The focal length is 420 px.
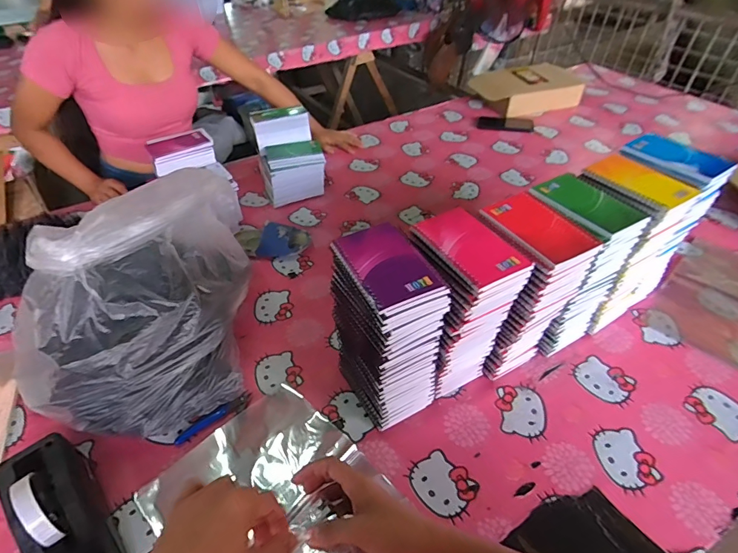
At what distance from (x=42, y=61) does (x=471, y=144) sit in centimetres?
113.1

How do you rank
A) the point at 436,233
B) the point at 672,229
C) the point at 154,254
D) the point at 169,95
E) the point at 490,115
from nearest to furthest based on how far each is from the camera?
the point at 436,233 < the point at 154,254 < the point at 672,229 < the point at 169,95 < the point at 490,115

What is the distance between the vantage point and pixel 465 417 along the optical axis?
0.658 meters

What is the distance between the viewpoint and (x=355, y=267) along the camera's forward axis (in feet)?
1.616

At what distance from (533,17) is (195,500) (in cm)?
221.1

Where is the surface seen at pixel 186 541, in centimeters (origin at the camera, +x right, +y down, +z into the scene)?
(-13.0, 18.7, 29.2)

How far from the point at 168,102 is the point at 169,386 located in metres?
0.854

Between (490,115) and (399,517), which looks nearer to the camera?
(399,517)

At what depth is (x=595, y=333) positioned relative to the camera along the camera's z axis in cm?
78.7

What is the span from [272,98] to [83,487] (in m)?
1.094

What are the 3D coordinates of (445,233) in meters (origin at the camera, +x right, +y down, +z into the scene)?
(0.095, -0.053, 0.532)

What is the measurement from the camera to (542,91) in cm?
140.4

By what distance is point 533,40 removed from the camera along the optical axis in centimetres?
204.3

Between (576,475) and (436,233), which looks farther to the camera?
(576,475)

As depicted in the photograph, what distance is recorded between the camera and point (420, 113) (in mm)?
1434

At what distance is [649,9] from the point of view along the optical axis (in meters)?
1.670

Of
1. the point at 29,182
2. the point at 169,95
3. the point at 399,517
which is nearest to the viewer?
the point at 399,517

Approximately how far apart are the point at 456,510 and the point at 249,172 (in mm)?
985

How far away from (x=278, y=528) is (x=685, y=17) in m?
1.970

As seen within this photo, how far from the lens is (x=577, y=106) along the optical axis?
4.772ft

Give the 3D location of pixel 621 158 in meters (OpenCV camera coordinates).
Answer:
(0.414, -0.195, 0.719)

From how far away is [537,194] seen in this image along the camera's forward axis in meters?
0.620

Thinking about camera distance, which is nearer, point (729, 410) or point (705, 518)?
point (705, 518)
